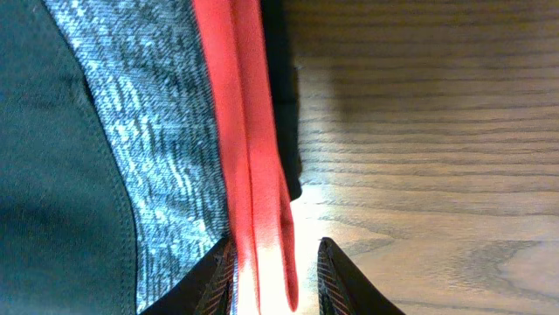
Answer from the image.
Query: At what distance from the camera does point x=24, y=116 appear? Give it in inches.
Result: ~5 inches
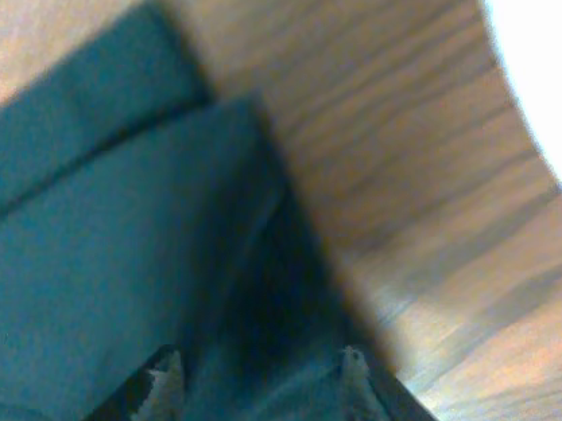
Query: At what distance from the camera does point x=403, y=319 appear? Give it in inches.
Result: ~5 inches
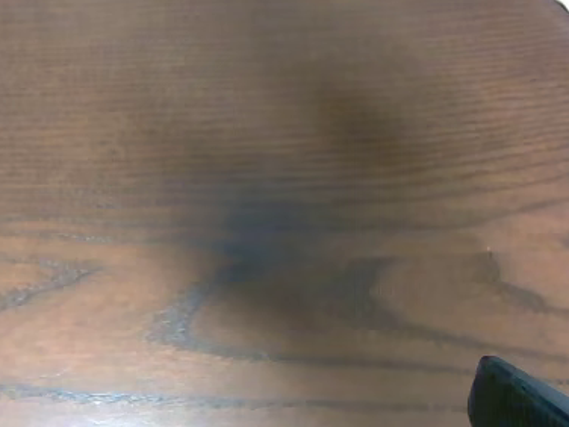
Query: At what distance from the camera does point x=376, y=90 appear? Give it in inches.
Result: ~12 inches
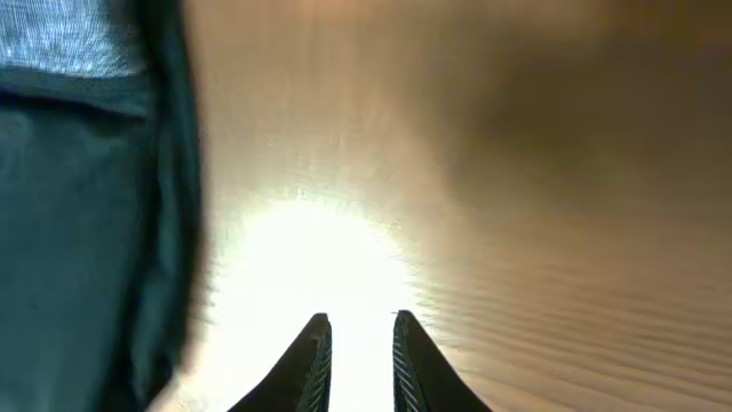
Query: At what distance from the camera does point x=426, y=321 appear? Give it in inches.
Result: ~7 inches
